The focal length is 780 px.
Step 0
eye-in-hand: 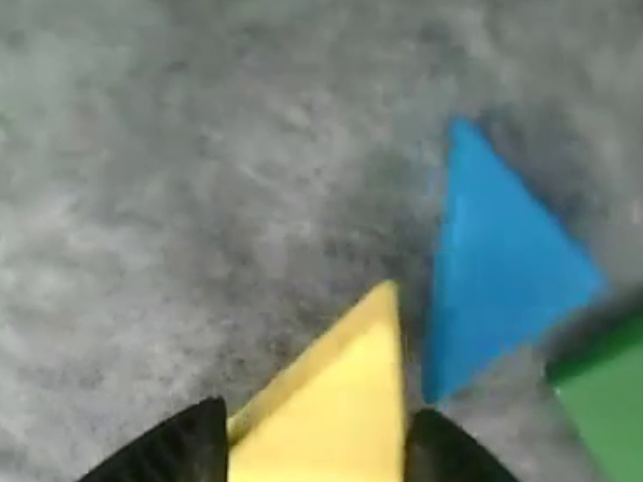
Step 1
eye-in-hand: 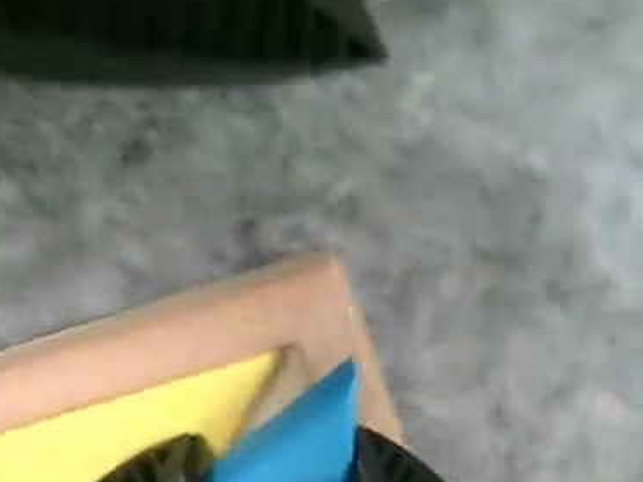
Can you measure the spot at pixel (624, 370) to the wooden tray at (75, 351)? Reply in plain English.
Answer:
About 88mm, straight-line.
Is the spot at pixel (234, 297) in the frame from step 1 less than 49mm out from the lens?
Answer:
no
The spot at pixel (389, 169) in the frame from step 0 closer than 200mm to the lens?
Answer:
yes
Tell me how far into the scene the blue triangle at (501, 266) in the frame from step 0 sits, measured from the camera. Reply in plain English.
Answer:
I'd estimate 117mm.
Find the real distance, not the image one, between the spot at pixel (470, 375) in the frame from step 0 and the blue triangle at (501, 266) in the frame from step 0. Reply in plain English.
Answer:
20mm
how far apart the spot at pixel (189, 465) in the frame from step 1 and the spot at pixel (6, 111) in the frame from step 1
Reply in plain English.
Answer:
They're about 56mm apart.
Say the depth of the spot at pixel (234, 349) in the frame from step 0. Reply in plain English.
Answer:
About 130mm.
